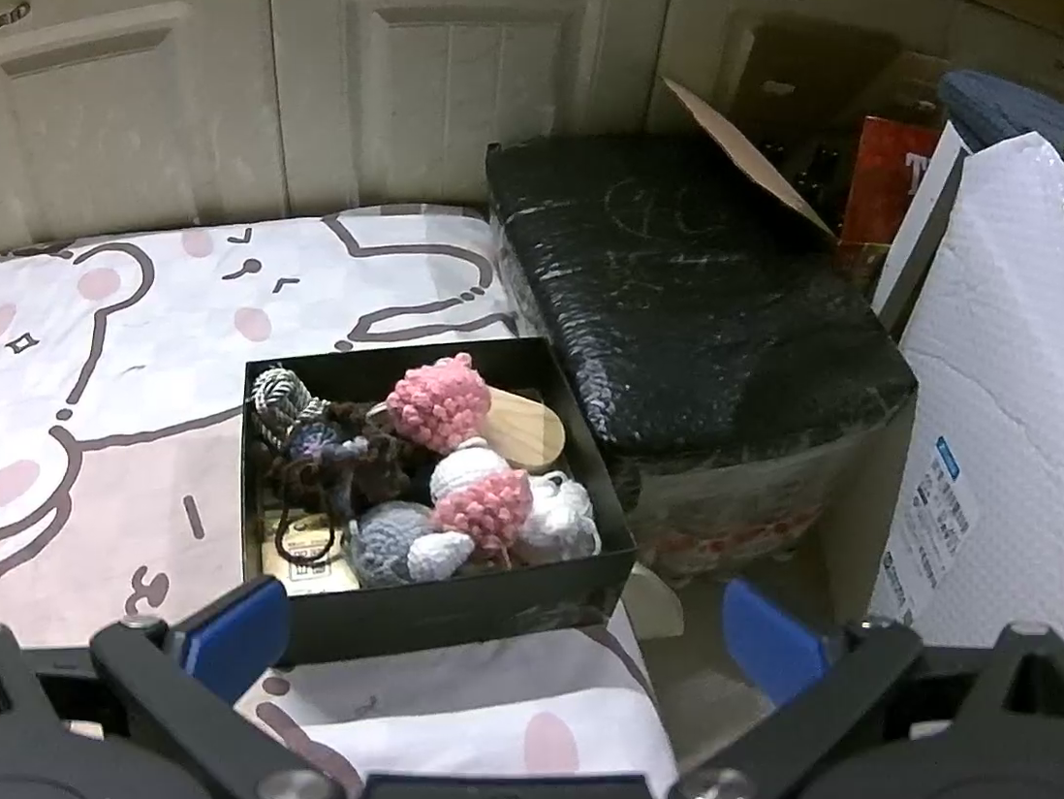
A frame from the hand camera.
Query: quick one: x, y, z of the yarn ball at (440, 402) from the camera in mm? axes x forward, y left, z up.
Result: [370, 36, -1]
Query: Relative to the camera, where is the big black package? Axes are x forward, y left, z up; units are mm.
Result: [431, -135, 15]
